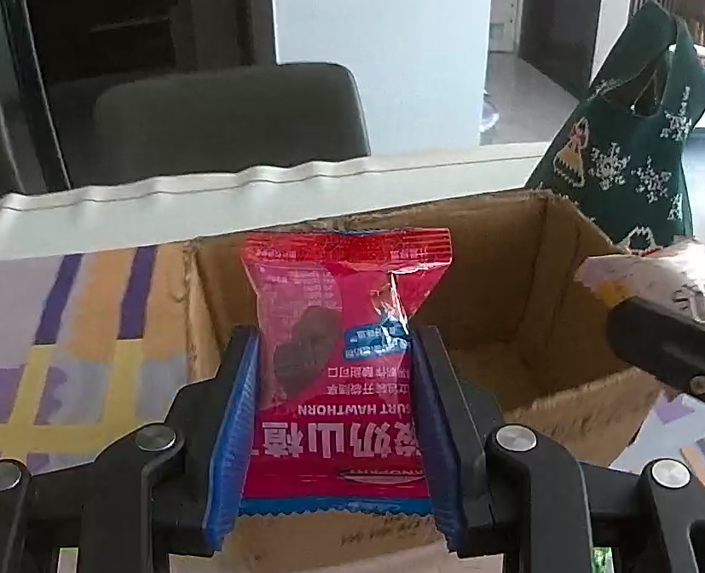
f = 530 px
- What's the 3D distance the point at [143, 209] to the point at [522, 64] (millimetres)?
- 3260 mm.
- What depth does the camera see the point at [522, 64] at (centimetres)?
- 317.3 cm.
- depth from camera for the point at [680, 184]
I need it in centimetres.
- 37.1 cm.
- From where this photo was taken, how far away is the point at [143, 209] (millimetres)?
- 578 mm.
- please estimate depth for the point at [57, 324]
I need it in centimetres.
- 43.2 cm.
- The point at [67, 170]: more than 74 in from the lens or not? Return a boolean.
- False
